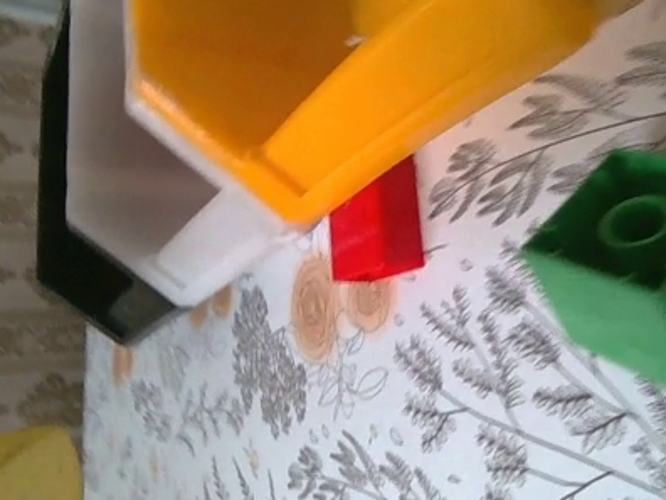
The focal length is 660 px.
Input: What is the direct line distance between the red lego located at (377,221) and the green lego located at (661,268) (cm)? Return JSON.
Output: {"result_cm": 10.2}
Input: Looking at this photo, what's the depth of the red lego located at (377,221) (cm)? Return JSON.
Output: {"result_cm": 19.7}
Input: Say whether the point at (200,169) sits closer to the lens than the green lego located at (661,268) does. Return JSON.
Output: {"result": false}
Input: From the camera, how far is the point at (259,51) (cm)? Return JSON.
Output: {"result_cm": 21.4}
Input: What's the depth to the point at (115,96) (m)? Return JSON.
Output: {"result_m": 0.314}
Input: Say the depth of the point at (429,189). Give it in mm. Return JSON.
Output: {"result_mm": 200}
